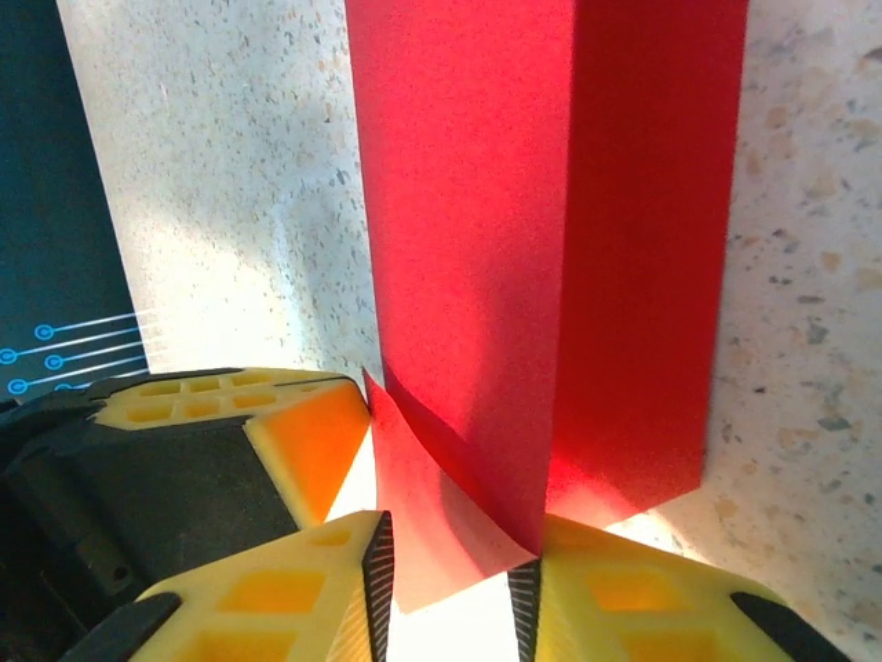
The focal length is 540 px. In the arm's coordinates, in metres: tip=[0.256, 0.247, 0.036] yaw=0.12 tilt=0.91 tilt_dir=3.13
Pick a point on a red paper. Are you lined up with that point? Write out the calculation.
Red paper: at (451, 545)
Where the gripper would land if it went straight down: (472, 525)
Offset right in the picture ≈ -0.008 m
Offset up in the picture ≈ -0.011 m
Picture right, in the arm's axes = (cos(yaw), sin(yaw)) = (cos(0.12), sin(0.12)) = (0.993, 0.120)
Picture up, in the arm's axes = (-sin(yaw), cos(yaw)) = (-0.120, 0.993)
Move = offset right × picture right + offset up × picture up = -0.008 × (0.993, 0.120) + (-0.011) × (-0.120, 0.993) = (-0.007, -0.012) m
Target = tip + move = (0.256, 0.247) + (-0.007, -0.012) = (0.249, 0.235) m
Length of the move = √((-0.007)² + (-0.012)²) = 0.014 m
Lined up (within 0.02 m)? 0.014 < 0.02, so yes
